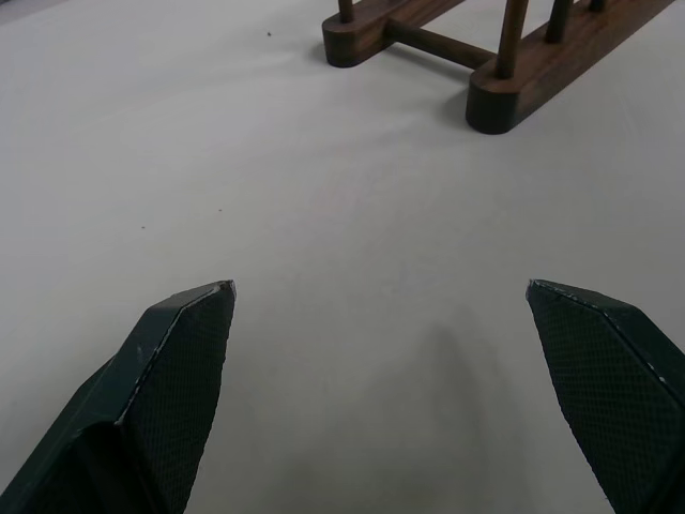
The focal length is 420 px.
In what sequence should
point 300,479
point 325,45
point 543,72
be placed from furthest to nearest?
point 325,45 → point 543,72 → point 300,479

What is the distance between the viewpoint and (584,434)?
0.08 meters

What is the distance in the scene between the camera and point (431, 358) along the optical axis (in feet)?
0.41

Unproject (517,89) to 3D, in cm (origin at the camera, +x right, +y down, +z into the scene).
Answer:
(7.2, -6.9, 17.2)

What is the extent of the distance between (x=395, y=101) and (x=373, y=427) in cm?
15.9

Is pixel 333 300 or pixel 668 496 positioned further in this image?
pixel 333 300

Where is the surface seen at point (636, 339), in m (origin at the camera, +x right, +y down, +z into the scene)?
(0.047, 0.013, 0.067)

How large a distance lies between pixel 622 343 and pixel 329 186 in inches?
5.01

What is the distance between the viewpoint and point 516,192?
0.16 meters

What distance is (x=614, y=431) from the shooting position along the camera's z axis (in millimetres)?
70

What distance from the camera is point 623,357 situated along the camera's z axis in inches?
2.66

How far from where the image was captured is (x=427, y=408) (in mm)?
116

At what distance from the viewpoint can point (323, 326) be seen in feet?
0.44

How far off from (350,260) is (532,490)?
0.283 feet

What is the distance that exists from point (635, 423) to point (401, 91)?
0.618 ft

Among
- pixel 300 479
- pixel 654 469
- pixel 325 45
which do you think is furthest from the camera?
pixel 325 45

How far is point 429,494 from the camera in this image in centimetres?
10.3

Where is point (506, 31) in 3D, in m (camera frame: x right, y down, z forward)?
(0.067, -0.092, 0.170)

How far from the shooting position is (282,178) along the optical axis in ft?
0.60

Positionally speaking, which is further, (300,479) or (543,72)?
(543,72)

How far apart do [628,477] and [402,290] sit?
3.22 inches

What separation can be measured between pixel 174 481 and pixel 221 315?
0.116ft

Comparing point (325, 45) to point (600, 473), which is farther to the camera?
point (325, 45)
